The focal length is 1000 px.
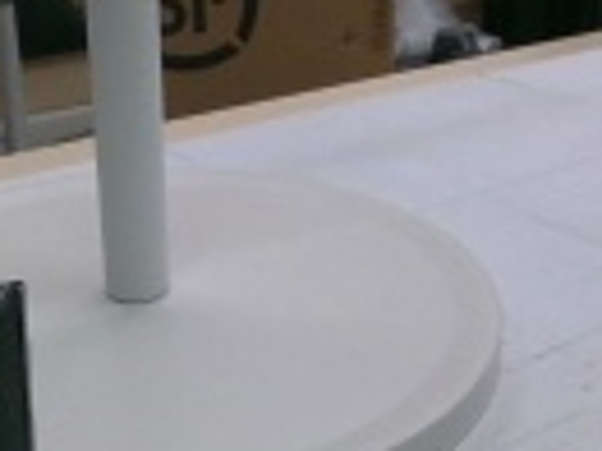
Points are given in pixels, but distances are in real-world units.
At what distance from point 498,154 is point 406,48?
2160mm

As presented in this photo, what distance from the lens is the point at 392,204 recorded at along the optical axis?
38.8 centimetres

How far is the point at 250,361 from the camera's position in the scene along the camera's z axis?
259 millimetres

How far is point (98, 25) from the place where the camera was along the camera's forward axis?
26.0 centimetres

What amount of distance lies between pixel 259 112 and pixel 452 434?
0.932 ft

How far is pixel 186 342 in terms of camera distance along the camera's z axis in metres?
0.269

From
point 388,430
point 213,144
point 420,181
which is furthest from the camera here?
point 213,144

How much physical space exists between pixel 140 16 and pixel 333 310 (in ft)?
0.317

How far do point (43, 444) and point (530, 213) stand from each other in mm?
218

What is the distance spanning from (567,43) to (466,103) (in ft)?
0.485

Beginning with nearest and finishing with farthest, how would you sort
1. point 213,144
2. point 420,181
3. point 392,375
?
point 392,375 → point 420,181 → point 213,144

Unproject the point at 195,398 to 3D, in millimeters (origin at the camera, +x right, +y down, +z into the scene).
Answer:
(-26, 43, 243)

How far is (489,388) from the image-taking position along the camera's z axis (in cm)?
25.9

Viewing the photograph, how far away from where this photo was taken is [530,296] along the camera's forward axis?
318 millimetres

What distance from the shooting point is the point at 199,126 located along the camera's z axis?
47.9 centimetres

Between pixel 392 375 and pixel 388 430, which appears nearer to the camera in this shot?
pixel 388 430

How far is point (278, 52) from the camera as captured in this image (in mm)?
1964

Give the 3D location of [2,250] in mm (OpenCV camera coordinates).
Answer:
(-98, 8, 323)

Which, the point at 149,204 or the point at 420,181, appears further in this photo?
the point at 420,181

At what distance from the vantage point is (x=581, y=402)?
261 mm

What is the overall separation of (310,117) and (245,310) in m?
0.221

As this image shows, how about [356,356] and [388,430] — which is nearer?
[388,430]

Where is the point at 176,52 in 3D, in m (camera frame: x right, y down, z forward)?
(-0.233, -0.318, 1.877)
